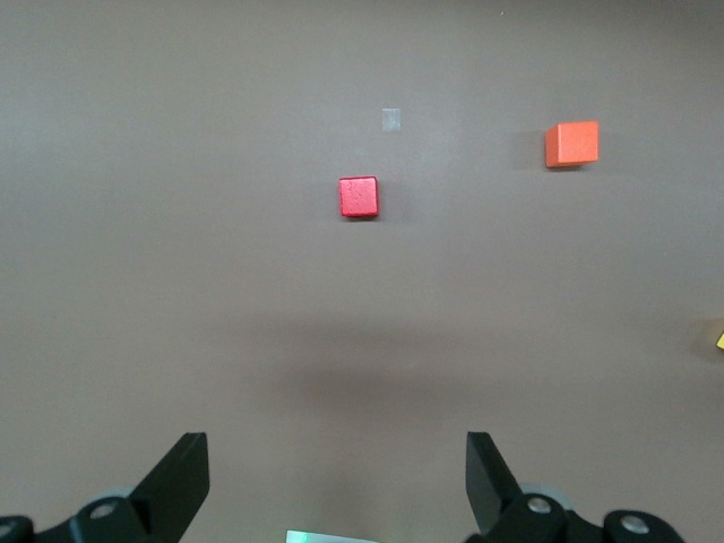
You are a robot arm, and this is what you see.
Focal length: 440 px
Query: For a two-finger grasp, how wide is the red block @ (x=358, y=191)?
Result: 49 mm
